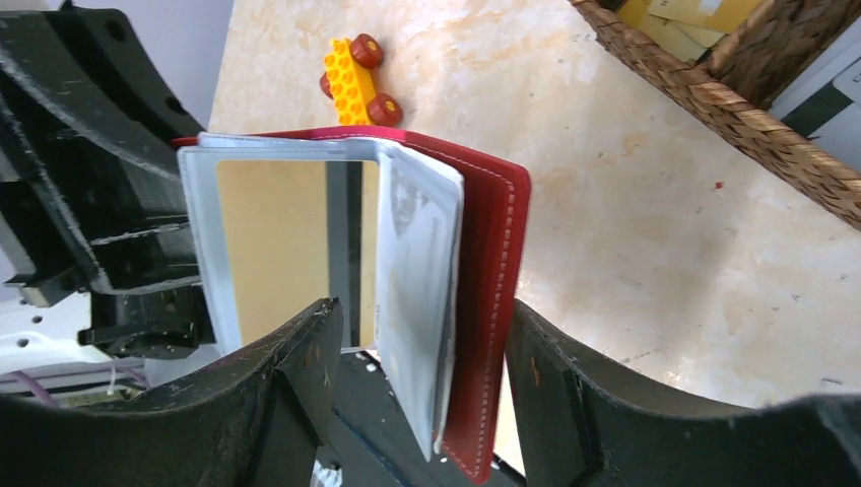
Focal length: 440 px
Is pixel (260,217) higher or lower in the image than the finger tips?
higher
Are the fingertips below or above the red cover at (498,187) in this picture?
below
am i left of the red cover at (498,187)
yes
